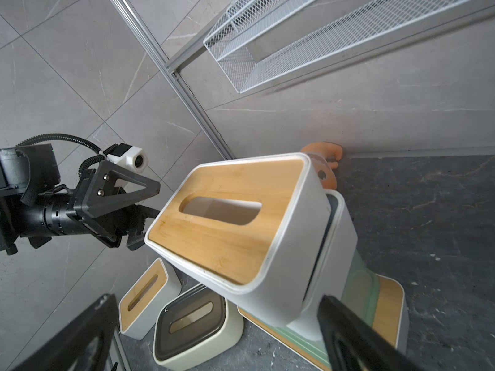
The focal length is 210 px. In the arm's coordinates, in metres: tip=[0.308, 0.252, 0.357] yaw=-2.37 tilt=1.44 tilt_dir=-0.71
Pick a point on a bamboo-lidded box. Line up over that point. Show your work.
Bamboo-lidded box: at (238, 226)
Going straight down, the gripper lands: below the image
Offset right in the image ≈ -0.005 m
Offset up in the image ≈ 0.075 m
Image right, in the arm's axes = (cos(yaw), sin(yaw)) = (cos(-2.37), sin(-2.37)) = (-0.717, -0.697)
Image up, in the arm's axes = (-sin(yaw), cos(yaw)) = (0.697, -0.717)
Move = offset right × image right + offset up × image up = -0.005 × (-0.717, -0.697) + 0.075 × (0.697, -0.717) = (0.056, -0.050) m
Goal = tip + move = (0.308, 0.252) + (0.056, -0.050) = (0.364, 0.202) m
Length of the move = √(0.056² + (-0.050)²) = 0.075 m
Lined up to begin with (within 0.02 m)? 0.075 ≥ 0.02, so no
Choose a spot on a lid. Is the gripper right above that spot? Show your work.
Lid: at (191, 318)
Going straight down, the gripper lands: below the image
Offset right in the image ≈ -0.258 m
Offset up in the image ≈ 0.158 m
Image right, in the arm's axes = (cos(yaw), sin(yaw)) = (cos(-2.37), sin(-2.37)) = (-0.717, -0.697)
Image up, in the arm's axes = (-sin(yaw), cos(yaw)) = (0.697, -0.717)
Move = offset right × image right + offset up × image up = -0.258 × (-0.717, -0.697) + 0.158 × (0.697, -0.717) = (0.295, 0.067) m
Goal = tip + move = (0.308, 0.252) + (0.295, 0.067) = (0.603, 0.319) m
Length of the move = √(0.295² + 0.067²) = 0.303 m
Lined up (within 0.02 m)? 0.303 ≥ 0.02, so no
